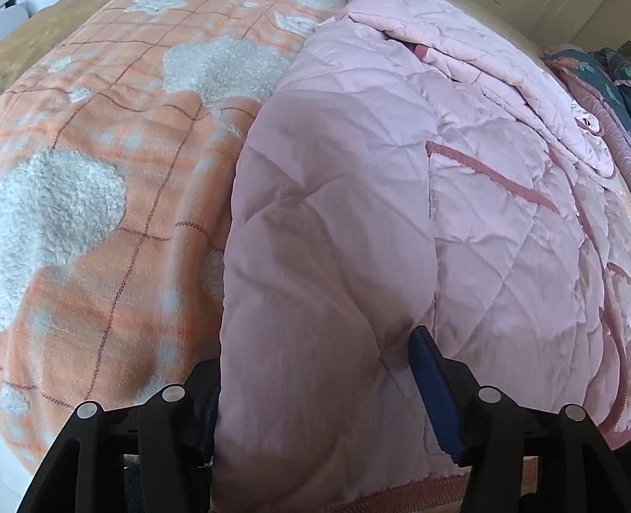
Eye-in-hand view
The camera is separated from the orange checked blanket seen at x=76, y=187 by 0.115 metres.
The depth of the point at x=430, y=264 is 0.128 metres.
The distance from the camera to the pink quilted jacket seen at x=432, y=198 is 0.145 metres.
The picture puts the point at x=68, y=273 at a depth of 0.098 metres.
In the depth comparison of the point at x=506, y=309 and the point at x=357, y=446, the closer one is the point at x=357, y=446.
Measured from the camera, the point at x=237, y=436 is 0.070 metres away.
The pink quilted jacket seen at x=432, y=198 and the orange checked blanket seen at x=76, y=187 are 0.175 metres apart.
